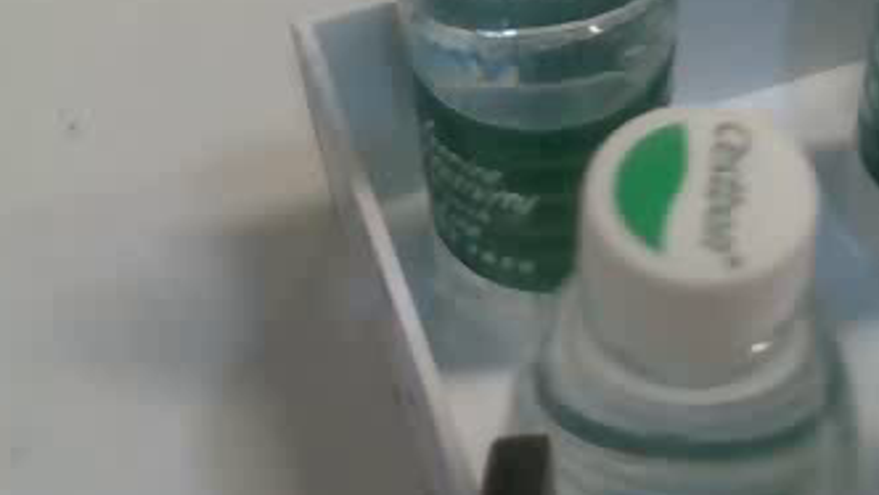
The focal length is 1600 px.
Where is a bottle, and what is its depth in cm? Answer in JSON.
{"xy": [684, 385], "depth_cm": 22.3}
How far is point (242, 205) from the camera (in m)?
0.444
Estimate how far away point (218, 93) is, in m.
0.468
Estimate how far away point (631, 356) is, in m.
0.221
